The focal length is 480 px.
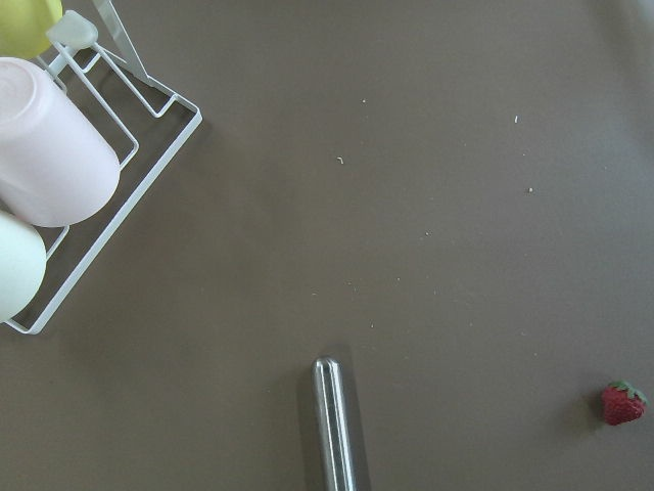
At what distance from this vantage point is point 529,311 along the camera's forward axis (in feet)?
1.356

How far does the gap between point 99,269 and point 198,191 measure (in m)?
0.102

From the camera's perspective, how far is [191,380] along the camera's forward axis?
375 millimetres

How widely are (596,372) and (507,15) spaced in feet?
1.155

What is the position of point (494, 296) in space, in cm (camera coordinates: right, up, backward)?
(14.5, -4.2, -41.3)

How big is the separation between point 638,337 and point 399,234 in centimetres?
22.9

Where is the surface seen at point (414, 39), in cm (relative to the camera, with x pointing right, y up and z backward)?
(8.5, 20.3, -46.3)

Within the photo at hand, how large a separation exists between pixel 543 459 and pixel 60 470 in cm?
37.6

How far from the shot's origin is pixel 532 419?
392 millimetres

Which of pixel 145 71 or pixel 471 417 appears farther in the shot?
pixel 145 71

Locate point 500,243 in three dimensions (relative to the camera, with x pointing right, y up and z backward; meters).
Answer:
(0.154, 0.004, -0.424)

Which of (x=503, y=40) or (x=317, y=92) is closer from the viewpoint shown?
(x=317, y=92)

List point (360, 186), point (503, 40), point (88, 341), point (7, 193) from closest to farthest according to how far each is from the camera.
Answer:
point (7, 193), point (88, 341), point (360, 186), point (503, 40)

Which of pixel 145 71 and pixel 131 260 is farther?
pixel 145 71

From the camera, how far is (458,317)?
1.331ft

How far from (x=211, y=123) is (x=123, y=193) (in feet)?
0.320

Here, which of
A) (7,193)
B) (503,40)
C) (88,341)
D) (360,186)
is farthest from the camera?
(503,40)

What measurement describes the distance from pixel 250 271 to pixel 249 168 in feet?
0.302

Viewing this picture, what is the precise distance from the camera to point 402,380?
0.390 meters

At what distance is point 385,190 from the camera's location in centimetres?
42.5

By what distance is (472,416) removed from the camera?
1.274 ft

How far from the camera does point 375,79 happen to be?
0.449 metres

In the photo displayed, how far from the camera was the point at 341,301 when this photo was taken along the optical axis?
399 millimetres
